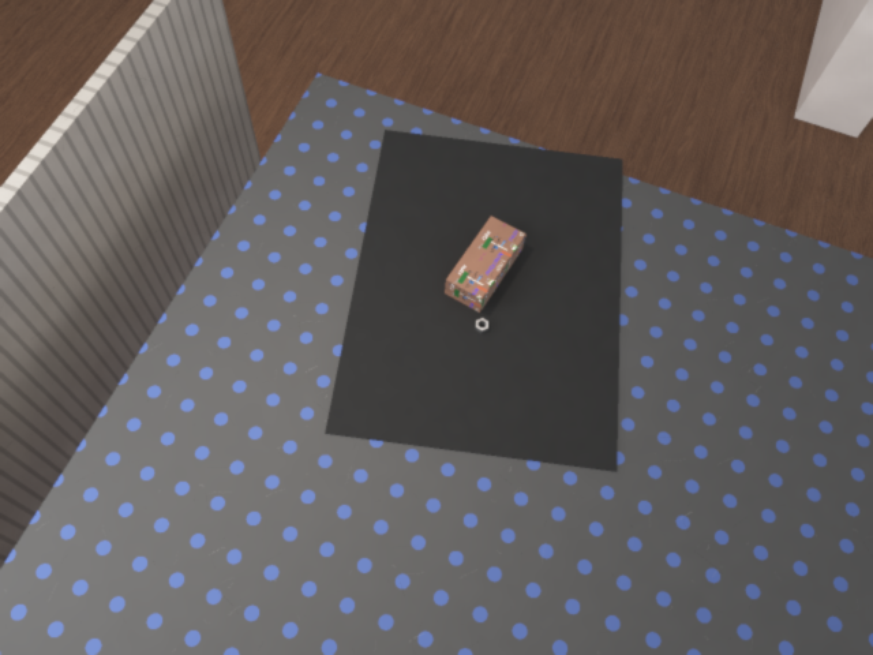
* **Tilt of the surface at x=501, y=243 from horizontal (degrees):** 0 deg
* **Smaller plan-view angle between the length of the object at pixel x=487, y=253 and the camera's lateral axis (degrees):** 59 deg
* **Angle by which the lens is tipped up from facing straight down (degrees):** 27 deg
